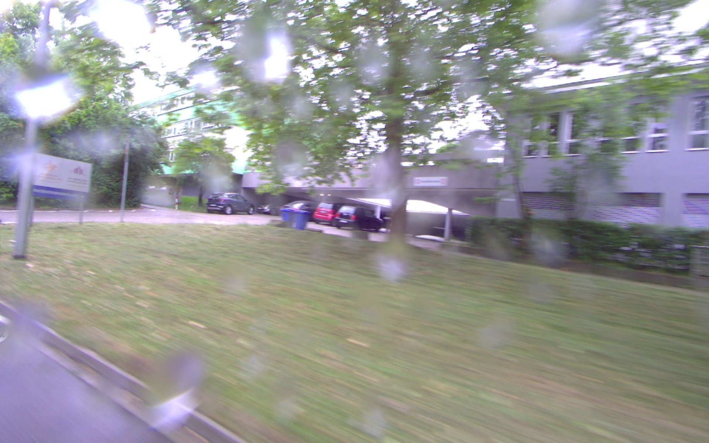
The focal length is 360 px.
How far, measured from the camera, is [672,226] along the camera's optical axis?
14.2 m

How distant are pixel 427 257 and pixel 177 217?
1591 centimetres

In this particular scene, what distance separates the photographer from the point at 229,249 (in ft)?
32.4

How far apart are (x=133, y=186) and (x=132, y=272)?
18.1 meters

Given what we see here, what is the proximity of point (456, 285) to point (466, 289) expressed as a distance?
0.24 meters

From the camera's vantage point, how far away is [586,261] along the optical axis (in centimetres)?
1357

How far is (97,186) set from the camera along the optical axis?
63.6ft

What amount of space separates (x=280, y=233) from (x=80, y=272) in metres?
8.00

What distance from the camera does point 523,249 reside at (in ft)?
49.1

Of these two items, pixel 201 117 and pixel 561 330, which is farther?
pixel 201 117

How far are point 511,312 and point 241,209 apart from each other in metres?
25.1

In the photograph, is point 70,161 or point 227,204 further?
point 227,204

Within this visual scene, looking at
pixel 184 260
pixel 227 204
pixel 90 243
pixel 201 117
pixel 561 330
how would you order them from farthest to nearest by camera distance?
pixel 227 204
pixel 90 243
pixel 184 260
pixel 201 117
pixel 561 330

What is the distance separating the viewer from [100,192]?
1946cm

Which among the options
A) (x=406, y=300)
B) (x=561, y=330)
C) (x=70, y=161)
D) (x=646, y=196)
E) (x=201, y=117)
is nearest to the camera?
(x=561, y=330)

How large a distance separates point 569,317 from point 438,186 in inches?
598

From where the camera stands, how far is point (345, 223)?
2217cm

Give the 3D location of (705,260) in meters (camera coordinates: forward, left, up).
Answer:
(11.84, -11.34, -0.89)

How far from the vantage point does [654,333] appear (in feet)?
18.0

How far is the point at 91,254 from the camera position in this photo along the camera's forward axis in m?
7.45

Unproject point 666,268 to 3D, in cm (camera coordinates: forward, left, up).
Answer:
(1269, -1082, -123)

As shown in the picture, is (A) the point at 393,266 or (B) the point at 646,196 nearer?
(A) the point at 393,266

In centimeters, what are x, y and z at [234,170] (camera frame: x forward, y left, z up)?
(3161, 1057, 512)
